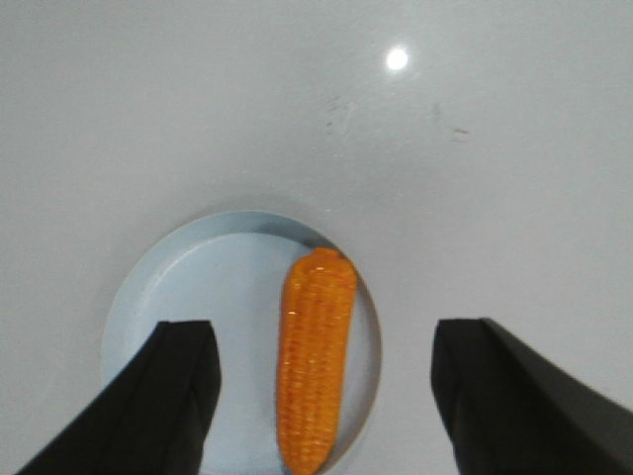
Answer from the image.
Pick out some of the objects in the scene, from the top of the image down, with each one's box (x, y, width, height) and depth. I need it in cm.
1. light blue plate: [102, 212, 279, 263], 33.4 cm
2. orange toy carrot: [277, 247, 79, 228], 28.2 cm

